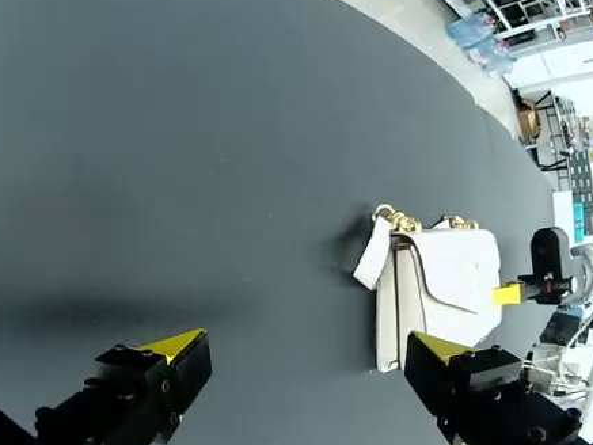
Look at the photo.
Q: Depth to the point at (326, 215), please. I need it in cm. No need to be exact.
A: 24
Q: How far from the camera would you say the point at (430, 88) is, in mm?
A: 364
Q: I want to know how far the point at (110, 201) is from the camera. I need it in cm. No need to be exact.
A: 16
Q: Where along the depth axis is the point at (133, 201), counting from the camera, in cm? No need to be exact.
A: 17
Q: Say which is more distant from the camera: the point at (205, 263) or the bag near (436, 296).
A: bag near (436, 296)
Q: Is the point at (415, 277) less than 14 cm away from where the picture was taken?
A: no
